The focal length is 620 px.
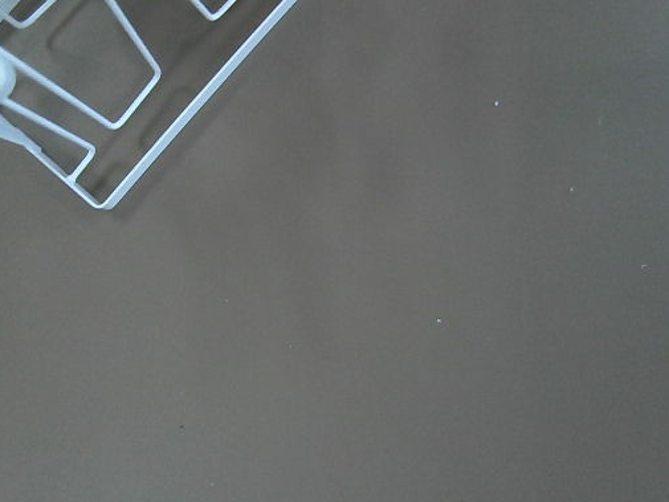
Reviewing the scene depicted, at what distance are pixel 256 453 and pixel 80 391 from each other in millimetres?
109

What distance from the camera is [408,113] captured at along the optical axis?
35.6cm

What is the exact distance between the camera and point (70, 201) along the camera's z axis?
356mm

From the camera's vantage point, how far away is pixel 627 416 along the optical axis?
355 millimetres

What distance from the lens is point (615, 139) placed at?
356 millimetres

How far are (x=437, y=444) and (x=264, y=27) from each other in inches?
10.24

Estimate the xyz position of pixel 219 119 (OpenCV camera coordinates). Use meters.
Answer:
(-0.067, -0.076, 0.356)

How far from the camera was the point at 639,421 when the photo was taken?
0.35 m

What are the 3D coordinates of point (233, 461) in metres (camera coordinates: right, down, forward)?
(-0.058, 0.122, 0.354)

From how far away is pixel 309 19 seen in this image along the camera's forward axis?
356 mm

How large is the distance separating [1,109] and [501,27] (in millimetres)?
296

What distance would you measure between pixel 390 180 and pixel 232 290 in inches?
4.37

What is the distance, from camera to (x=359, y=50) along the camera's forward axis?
0.36 metres

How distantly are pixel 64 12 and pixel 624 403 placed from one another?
395 millimetres

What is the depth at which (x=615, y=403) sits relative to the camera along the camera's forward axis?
0.35 m

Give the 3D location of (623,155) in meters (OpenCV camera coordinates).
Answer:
(0.164, -0.054, 0.356)

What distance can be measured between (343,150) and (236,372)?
0.468ft

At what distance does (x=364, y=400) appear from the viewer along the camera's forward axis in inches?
13.96
